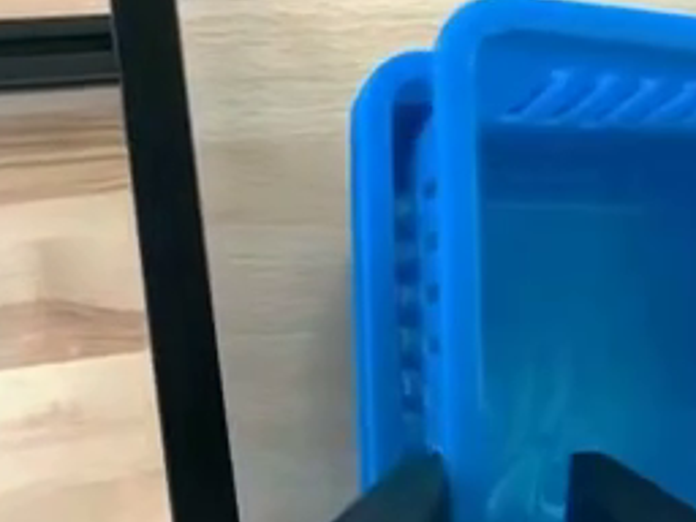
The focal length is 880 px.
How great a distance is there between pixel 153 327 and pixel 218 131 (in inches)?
1.98

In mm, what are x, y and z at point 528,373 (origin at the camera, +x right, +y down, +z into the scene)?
(37, 23, 176)

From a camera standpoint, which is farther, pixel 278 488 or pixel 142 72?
pixel 278 488

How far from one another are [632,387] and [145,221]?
103 millimetres

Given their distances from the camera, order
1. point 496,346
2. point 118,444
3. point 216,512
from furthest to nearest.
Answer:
point 118,444
point 496,346
point 216,512

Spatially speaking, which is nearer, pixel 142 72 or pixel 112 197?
pixel 142 72

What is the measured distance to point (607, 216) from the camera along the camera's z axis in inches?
6.96

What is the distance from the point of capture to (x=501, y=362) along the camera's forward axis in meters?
0.175

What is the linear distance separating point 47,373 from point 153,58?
0.629ft

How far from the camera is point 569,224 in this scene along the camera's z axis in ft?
0.577

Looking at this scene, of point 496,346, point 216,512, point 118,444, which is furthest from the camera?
point 118,444

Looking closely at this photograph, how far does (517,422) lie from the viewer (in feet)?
0.578

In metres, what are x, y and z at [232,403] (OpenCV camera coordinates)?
(-0.023, 0.030, 0.184)

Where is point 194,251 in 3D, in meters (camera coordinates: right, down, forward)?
(-0.026, -0.001, 0.156)

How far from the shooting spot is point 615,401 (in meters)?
0.180

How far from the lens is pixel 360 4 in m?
0.194

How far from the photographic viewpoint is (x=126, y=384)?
32.4 cm

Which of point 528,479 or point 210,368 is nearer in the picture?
point 210,368

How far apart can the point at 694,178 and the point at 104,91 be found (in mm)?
224

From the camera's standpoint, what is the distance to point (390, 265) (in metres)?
0.131

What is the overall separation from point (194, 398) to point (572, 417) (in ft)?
0.255

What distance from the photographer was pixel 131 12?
0.523 ft

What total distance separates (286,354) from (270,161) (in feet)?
0.133
